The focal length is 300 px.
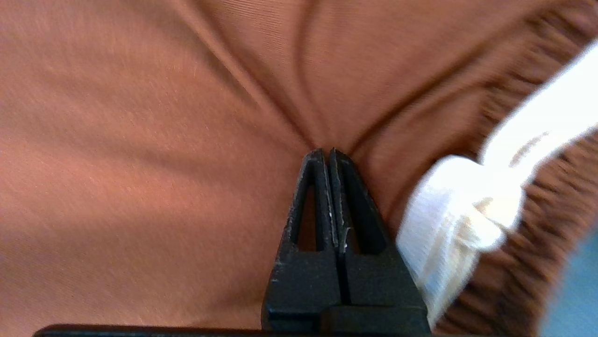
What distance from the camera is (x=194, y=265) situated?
131 millimetres

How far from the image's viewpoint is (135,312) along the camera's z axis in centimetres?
13.2

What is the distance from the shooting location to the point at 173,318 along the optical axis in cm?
13.2

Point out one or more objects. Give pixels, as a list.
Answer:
- gathered waistband (537, 262)

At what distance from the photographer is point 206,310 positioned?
0.133 m

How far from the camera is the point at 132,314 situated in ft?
0.434

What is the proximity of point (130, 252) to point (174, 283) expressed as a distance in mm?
23

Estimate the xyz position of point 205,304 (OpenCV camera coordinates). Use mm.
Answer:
(-43, 60, 133)

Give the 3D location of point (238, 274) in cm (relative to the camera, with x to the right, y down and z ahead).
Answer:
(-2.7, 4.5, 12.8)

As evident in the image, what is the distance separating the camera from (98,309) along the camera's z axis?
0.428ft

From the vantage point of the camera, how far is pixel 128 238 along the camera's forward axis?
0.127 m

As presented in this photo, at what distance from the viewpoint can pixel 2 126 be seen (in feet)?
0.370

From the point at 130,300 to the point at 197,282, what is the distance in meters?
0.031
